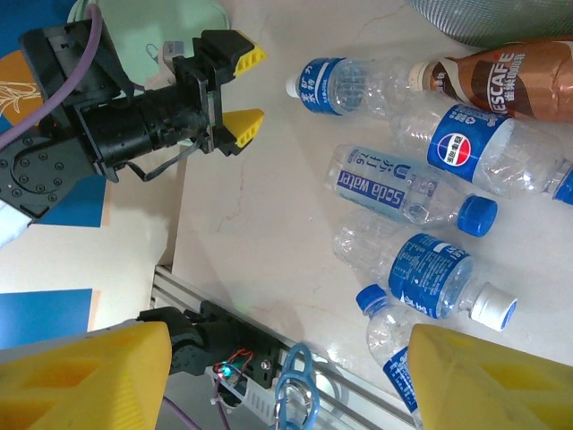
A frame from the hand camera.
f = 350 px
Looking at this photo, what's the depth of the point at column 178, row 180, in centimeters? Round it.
Approximately 78 cm.
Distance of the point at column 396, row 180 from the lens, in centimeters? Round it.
Approximately 31 cm.
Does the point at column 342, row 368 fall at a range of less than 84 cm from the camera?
Yep.
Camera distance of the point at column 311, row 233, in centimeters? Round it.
Approximately 46 cm.
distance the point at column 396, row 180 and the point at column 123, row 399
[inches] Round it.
Approximately 11 in.
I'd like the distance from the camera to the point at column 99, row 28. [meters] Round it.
Approximately 0.28 m.
